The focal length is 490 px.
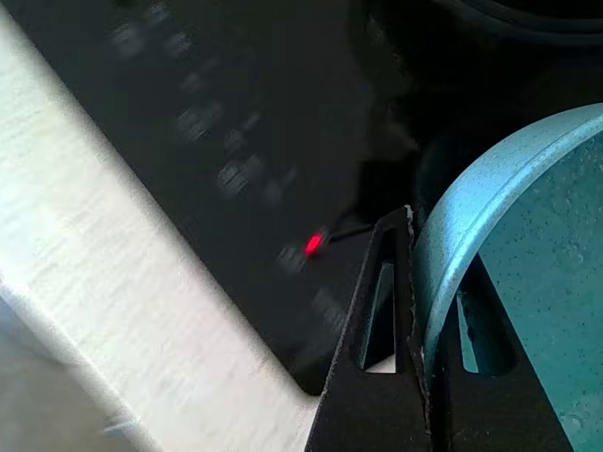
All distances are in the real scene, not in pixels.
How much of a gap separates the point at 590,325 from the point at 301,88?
18.6 centimetres

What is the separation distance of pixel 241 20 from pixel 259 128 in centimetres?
5.7

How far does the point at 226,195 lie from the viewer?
0.918ft

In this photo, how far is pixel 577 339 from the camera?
0.164m

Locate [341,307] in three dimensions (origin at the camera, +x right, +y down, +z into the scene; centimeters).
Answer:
(2.3, 4.6, 27.4)

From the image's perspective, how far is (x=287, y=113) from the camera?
0.897ft

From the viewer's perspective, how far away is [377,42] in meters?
0.255

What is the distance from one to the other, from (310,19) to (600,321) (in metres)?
0.204

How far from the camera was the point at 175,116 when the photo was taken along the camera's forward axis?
10.98 inches

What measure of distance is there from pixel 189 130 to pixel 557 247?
0.201 metres

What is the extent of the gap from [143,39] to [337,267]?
0.161 m

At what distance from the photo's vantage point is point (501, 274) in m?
0.155

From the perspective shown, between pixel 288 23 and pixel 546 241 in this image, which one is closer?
pixel 546 241

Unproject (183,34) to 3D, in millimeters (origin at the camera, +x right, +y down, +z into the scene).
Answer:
(-62, -102, 276)

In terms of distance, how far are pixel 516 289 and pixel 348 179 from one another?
0.429ft

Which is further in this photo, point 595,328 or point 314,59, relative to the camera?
point 314,59

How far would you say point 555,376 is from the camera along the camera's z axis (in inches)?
6.50

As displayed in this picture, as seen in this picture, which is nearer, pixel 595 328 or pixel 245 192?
pixel 595 328

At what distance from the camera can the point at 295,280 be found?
0.277m

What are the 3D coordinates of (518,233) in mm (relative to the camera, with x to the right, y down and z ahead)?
(70, 2, 151)

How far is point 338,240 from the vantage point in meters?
0.274
